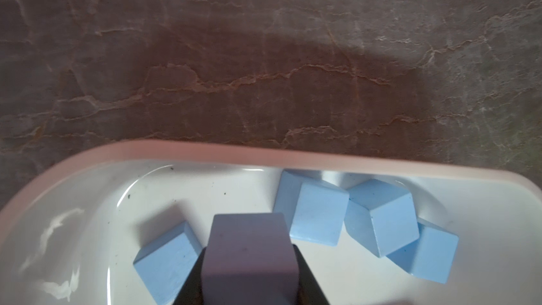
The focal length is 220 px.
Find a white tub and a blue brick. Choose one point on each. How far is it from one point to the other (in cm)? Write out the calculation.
White tub: at (51, 274), depth ≈ 8.4 cm
Blue brick: at (311, 201), depth ≈ 11.5 cm
Difference across the image ≈ 11.1 cm
Depth difference = 11.5 - 8.4 = 3.1 cm
Distance = √(difference across the image² + depth difference²) = √(11.1² + 3.1²) = 11.5 cm
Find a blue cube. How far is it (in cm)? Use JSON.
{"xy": [165, 260], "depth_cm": 11.6}
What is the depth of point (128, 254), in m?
0.13
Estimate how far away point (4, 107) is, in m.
0.12
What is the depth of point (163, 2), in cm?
12.8
